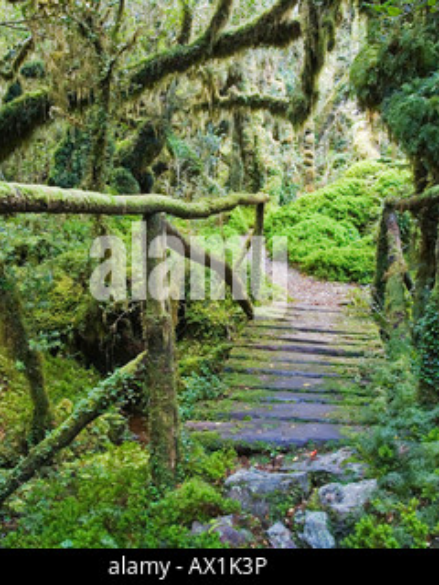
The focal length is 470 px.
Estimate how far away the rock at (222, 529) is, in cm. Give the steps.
Edge pixels: (193, 522), (252, 544)
True span ≈ 38.8 cm
Span in pixels = sqrt((252 - 193)^2 + (544 - 522)^2) = 63 px
Depth = focal length * true span / span in pixels = 470 * 38.8 / 63 = 289.5 cm
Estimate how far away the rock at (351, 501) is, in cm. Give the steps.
Edge pixels: (317, 494), (378, 487)
True span ≈ 38.7 cm
Span in pixels = sqrt((378 - 317)^2 + (494 - 487)^2) = 61 px
Depth = focal length * true span / span in pixels = 470 * 38.7 / 61 = 298.2 cm
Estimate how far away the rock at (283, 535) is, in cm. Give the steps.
Edge pixels: (266, 530), (297, 547)
True span ≈ 21.5 cm
Span in pixels = sqrt((297 - 266)^2 + (547 - 530)^2) = 35 px
Depth = focal length * true span / span in pixels = 470 * 21.5 / 35 = 288.7 cm
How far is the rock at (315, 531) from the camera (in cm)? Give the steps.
Edge pixels: (317, 511), (317, 548)
True span ≈ 22.0 cm
Span in pixels = 548 - 511 = 37 px
Depth = focal length * true span / span in pixels = 470 * 22.0 / 37 = 279.5 cm
